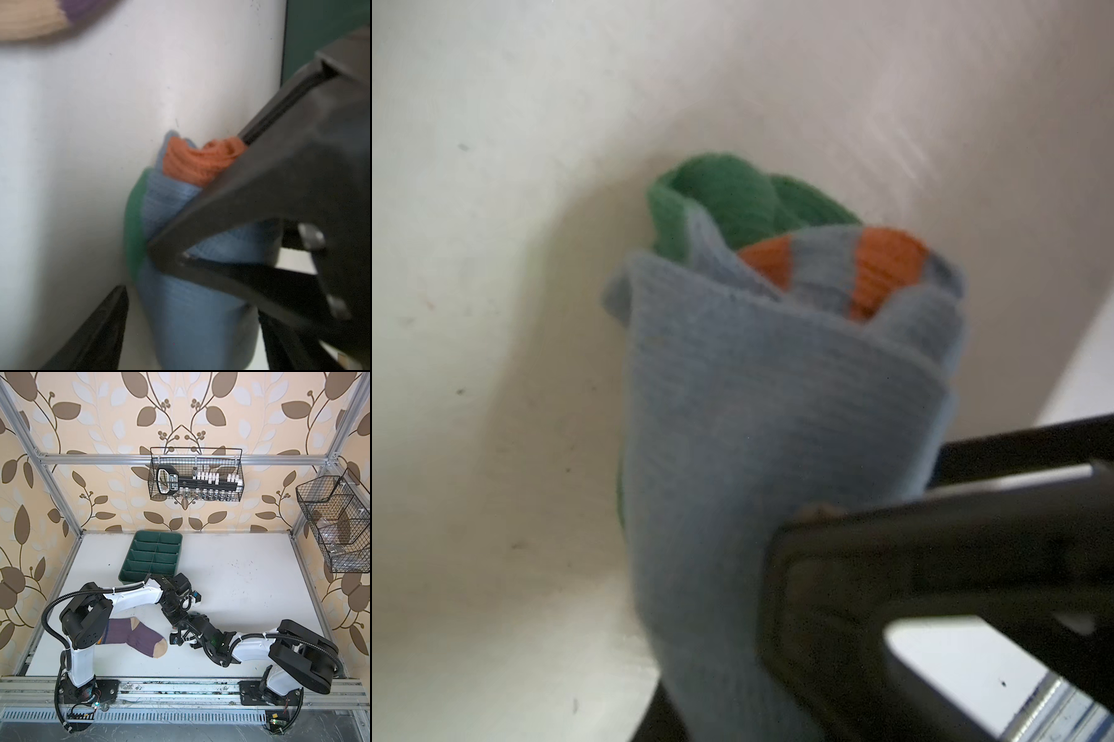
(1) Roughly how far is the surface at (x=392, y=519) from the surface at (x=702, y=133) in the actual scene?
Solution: 9.1 cm.
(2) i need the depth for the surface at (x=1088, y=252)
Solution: 11.2 cm.
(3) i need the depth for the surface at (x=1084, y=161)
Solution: 10.3 cm.
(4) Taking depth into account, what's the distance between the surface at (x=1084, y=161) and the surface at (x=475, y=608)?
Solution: 17.9 cm.
